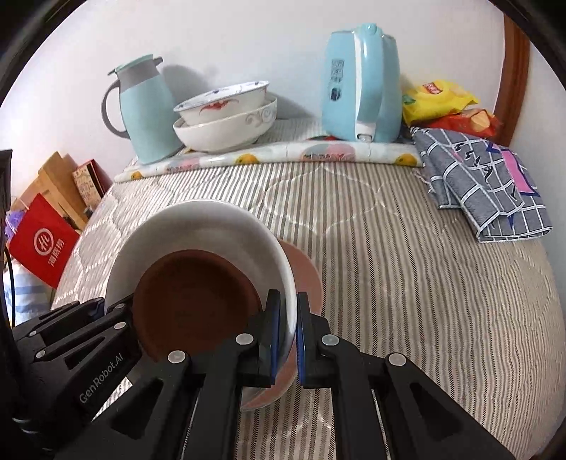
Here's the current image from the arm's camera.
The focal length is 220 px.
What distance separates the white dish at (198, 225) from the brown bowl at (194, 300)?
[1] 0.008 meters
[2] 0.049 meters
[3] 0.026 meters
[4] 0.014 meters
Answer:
2
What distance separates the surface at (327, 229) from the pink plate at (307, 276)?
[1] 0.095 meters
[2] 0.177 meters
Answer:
1
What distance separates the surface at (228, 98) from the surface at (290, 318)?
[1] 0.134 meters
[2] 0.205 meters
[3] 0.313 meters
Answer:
3
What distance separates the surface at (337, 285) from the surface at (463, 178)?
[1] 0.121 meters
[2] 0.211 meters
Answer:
2
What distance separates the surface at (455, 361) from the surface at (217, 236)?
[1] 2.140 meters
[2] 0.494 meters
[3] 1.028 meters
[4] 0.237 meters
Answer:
4
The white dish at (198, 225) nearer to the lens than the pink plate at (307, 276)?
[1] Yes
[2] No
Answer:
1
